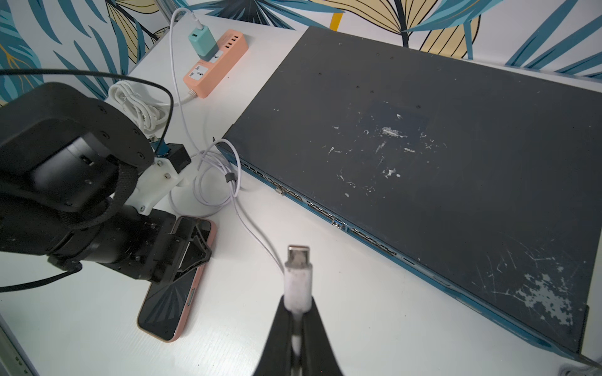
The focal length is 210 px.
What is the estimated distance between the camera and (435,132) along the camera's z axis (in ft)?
0.910

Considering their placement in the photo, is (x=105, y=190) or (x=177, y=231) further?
(x=177, y=231)

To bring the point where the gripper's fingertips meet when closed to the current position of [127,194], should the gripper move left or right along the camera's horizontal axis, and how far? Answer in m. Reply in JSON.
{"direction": "left", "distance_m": 0.132}

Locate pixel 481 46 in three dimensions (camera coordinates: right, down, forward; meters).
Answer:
(0.320, -0.224, 0.364)

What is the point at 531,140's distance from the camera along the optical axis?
0.820ft

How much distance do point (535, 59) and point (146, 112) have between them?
0.689 metres

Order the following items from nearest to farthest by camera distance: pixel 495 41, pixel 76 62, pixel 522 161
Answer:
pixel 522 161, pixel 495 41, pixel 76 62

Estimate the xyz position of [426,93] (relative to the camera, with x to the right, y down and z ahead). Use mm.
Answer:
(187, -123, 302)

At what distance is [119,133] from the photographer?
0.163 metres

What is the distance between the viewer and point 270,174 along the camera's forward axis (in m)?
0.300

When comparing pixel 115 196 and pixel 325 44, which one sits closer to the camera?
pixel 115 196

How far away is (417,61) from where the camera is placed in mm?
326

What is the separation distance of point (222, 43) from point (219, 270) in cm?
43.2

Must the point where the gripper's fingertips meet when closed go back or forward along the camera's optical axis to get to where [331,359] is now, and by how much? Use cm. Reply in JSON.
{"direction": "back", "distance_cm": 3.4}

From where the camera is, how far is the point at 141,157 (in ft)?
0.568

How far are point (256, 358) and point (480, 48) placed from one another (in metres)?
0.568

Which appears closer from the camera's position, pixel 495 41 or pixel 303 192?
pixel 303 192

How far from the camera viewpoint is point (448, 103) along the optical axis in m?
0.290

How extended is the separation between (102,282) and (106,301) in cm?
3.2

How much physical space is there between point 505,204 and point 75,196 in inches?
15.43

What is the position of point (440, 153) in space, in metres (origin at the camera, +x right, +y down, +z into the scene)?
(0.182, -0.038, 0.266)

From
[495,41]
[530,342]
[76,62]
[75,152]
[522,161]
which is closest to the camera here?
[75,152]

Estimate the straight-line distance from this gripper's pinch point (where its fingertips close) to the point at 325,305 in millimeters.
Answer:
193

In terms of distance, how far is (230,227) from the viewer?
326 millimetres

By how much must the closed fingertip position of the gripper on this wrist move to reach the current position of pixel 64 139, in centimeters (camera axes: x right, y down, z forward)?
(-15.1, -7.8, 4.2)

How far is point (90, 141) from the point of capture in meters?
0.142

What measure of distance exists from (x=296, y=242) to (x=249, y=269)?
0.074 meters
